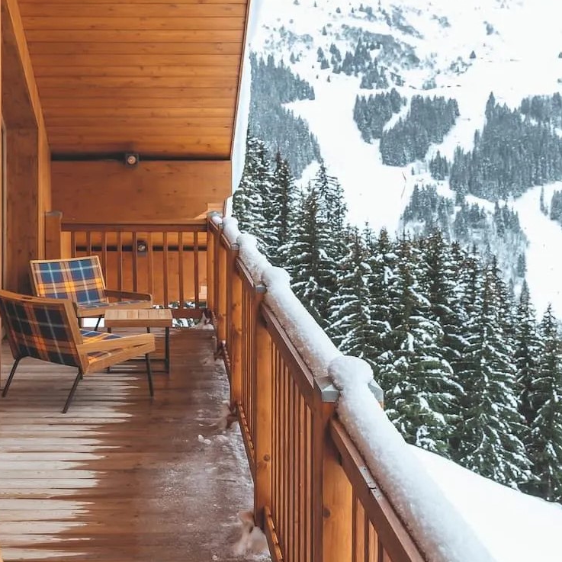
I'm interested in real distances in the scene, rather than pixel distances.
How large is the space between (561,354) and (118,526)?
30.1 metres

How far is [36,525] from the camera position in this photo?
420 centimetres

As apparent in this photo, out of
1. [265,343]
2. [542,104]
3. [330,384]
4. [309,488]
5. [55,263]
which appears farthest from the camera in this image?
[542,104]

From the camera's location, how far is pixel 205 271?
11308mm

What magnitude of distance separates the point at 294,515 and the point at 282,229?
93.0 feet

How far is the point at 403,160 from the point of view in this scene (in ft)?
196

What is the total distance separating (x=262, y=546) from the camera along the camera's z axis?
12.8 ft

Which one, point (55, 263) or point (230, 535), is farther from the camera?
point (55, 263)

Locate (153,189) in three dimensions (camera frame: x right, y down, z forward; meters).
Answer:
(-1.23, -0.88, 10.64)

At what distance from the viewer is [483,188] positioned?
200ft

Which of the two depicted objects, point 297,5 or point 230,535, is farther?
point 297,5

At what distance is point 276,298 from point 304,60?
60.9 meters

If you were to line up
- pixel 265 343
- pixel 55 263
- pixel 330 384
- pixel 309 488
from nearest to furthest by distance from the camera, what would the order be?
pixel 330 384 < pixel 309 488 < pixel 265 343 < pixel 55 263

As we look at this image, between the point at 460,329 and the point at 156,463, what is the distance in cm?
2788

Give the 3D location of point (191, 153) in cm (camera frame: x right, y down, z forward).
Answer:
(-86, -122, 1065)

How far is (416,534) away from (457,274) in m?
32.7

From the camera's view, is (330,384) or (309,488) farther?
(309,488)

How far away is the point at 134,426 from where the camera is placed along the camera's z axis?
19.5 ft

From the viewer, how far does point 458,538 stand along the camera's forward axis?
1.27m

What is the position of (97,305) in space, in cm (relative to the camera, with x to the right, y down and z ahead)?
(-134, 18, 799)

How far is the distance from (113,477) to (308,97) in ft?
182

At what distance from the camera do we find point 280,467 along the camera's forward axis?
3.62 metres

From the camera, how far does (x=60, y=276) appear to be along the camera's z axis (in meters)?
7.79
